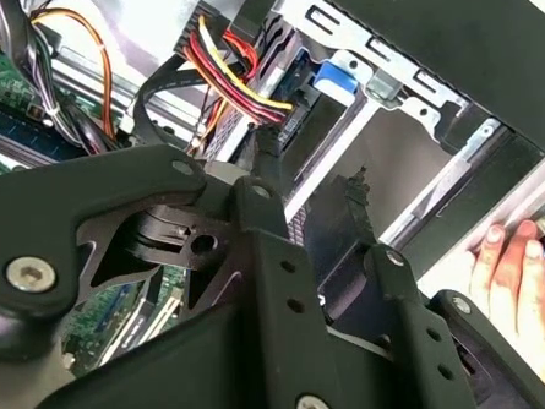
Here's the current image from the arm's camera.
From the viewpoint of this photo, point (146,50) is 33.6 cm away.
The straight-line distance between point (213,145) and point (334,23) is 10.6 cm.
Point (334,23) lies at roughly 16.7 cm from the camera.
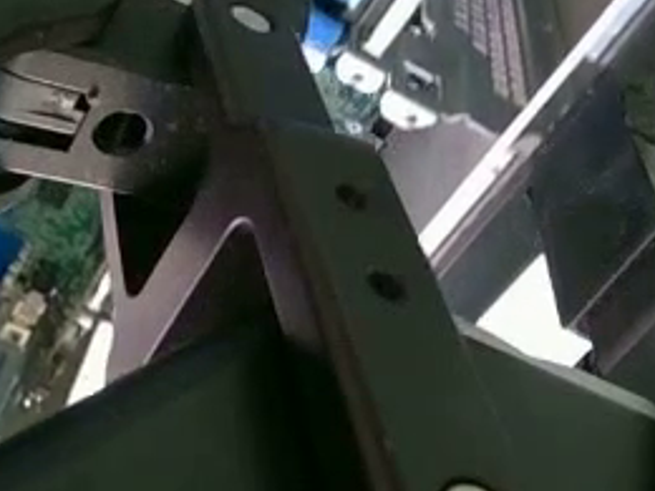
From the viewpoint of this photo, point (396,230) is 8.5 cm away.
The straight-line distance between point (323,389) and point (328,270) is 0.9 cm.
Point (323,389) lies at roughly 7.3 cm from the camera.
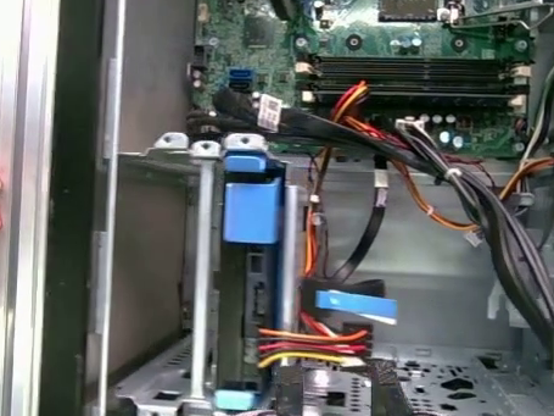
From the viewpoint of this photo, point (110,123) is 21.5 cm away.
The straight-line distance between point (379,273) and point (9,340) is 30.7 cm.
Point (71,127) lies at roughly 21.1 cm from the camera.
